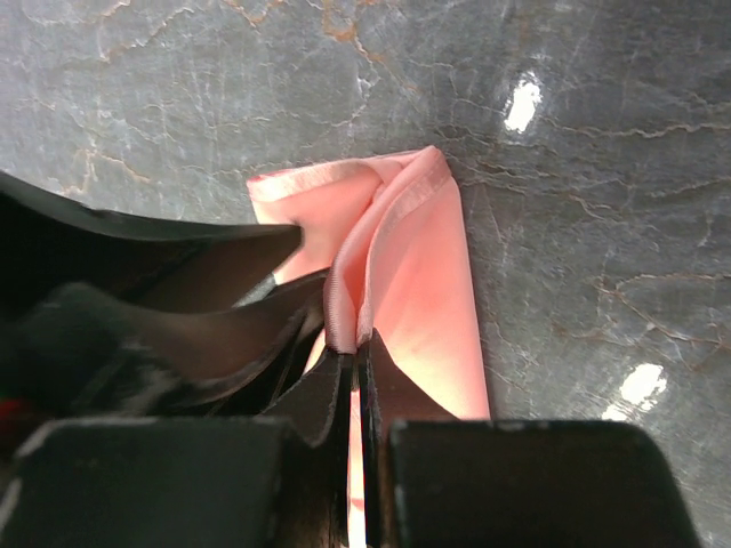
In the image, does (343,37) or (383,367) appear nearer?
(383,367)

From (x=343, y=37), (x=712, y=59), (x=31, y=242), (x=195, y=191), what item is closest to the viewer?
(x=31, y=242)

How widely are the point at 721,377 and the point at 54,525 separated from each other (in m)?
0.16

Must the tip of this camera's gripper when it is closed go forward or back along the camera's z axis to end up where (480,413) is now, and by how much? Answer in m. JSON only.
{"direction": "forward", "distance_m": 0.024}

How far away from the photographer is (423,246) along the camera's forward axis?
0.15 m

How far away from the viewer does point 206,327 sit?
94 mm

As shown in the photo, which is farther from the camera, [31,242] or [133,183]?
[133,183]

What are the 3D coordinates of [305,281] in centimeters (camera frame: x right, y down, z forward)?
(-1.8, 0.2, 13.8)

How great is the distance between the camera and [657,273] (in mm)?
128

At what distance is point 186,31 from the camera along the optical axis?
0.22 m

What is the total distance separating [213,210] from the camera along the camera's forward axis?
0.24m

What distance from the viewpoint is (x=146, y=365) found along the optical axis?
2.38 inches

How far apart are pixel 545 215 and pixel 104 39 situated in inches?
10.60

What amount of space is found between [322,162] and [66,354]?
0.14m

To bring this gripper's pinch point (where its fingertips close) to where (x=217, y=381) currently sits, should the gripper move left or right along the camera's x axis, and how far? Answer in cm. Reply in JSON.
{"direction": "left", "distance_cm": 2.3}

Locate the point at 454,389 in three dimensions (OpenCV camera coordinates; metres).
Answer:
(0.035, 0.044, 0.172)

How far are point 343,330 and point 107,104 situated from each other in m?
0.25

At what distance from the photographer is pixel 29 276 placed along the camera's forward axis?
9.2cm

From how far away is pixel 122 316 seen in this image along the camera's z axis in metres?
0.07

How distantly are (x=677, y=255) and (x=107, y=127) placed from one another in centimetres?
31.4

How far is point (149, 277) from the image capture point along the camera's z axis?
0.12 metres

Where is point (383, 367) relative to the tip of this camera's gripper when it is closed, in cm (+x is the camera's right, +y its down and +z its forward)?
(0.7, 0.1, -4.2)

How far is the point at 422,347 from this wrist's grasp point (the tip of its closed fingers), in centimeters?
3.1

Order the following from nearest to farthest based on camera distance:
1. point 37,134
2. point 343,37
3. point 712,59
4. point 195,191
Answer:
point 712,59 → point 343,37 → point 195,191 → point 37,134

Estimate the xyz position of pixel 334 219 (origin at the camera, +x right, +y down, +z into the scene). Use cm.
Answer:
(-1.1, -2.1, 17.4)
